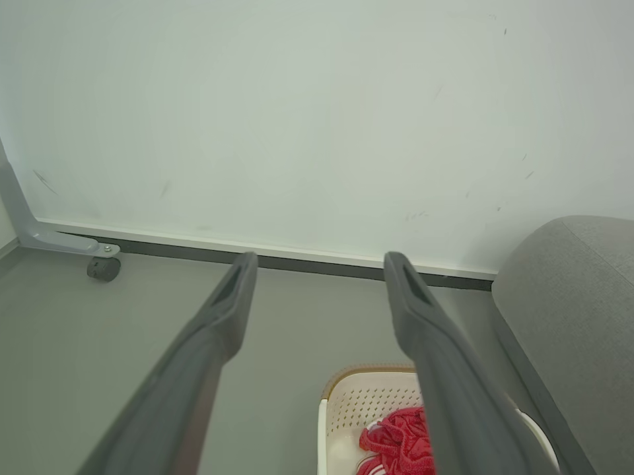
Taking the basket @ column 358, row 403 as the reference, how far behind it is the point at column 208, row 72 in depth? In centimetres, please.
9.4 cm
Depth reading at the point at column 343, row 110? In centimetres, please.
63.4 cm
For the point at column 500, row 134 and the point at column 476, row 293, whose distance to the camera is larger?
the point at column 476, row 293
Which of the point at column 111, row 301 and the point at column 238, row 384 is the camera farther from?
the point at column 111, row 301
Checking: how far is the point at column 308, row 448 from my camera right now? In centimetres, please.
49.2 cm
